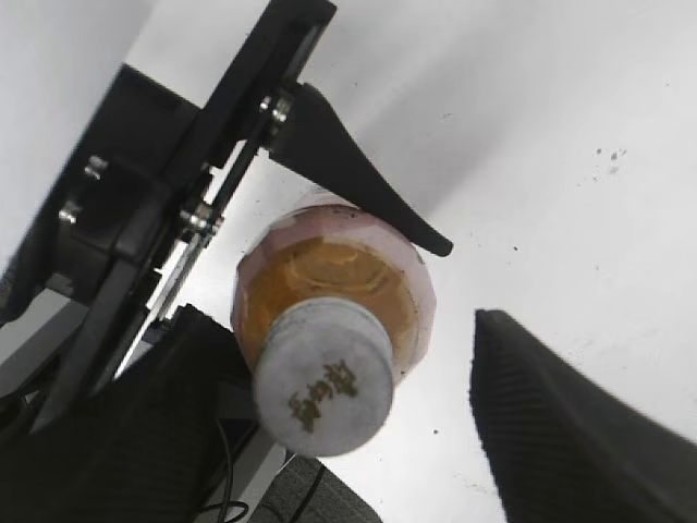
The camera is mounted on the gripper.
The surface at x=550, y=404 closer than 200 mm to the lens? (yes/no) Yes
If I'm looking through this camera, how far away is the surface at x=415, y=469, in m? ~0.348 m
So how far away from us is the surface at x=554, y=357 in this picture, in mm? ~97 mm
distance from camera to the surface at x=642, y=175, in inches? ~12.4 in
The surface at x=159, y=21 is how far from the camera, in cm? ~30.5 cm
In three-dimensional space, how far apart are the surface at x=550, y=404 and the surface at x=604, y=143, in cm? ~27.2 cm
